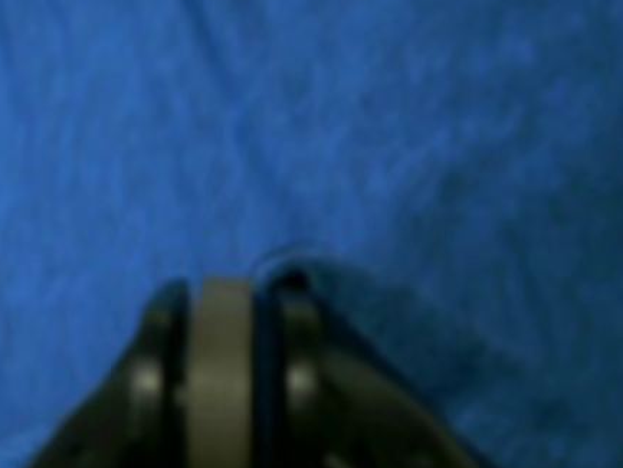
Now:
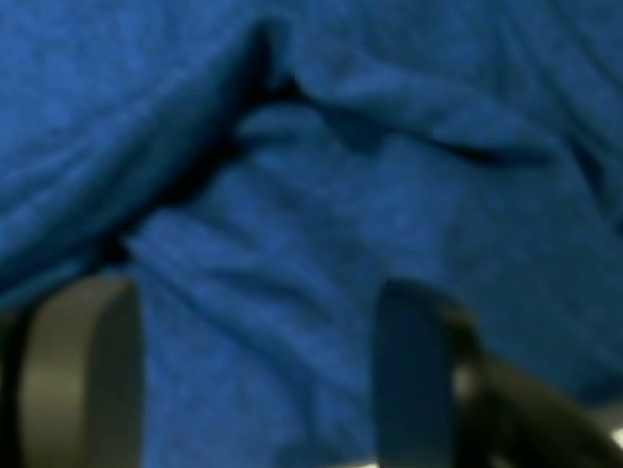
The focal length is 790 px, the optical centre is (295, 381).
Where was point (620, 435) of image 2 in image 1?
out of view
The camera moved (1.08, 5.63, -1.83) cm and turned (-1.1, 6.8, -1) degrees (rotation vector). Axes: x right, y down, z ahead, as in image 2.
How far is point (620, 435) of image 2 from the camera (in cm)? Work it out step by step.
Same point in image 1: out of view, so can't triangulate
Estimated depth ~ 14.0 cm
